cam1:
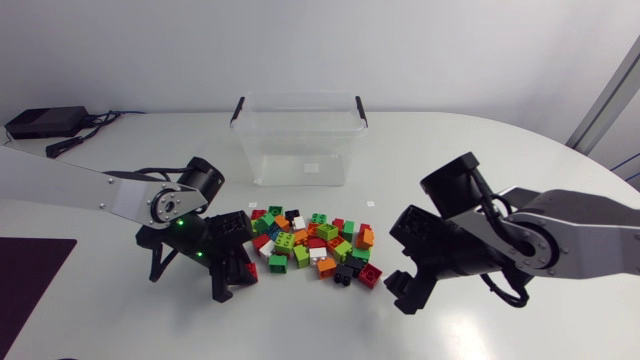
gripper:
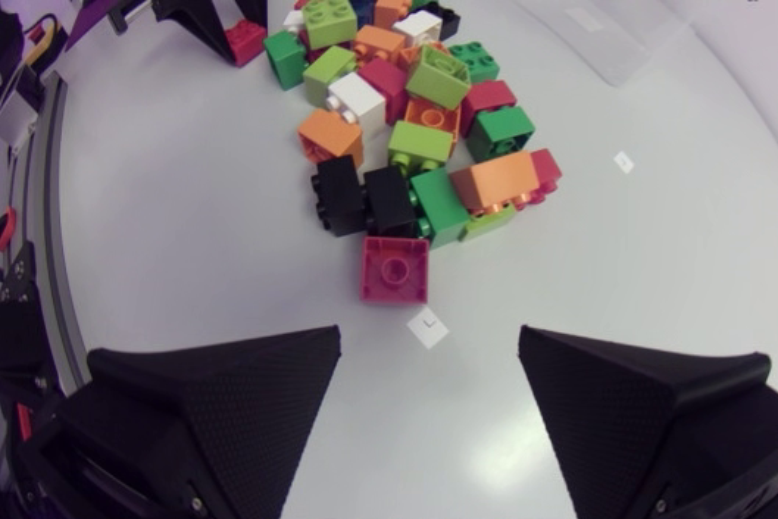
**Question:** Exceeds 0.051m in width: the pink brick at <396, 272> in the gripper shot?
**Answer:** No

